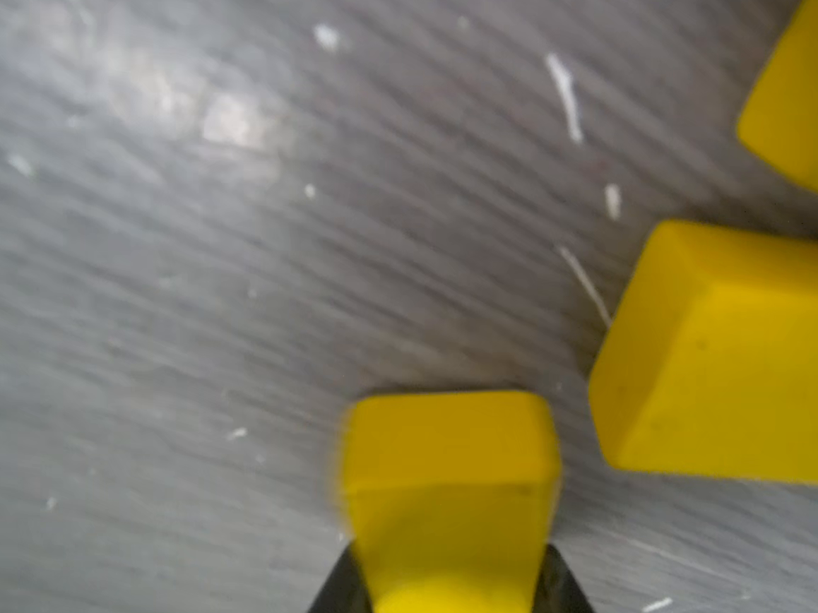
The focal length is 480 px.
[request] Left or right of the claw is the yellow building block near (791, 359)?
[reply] right
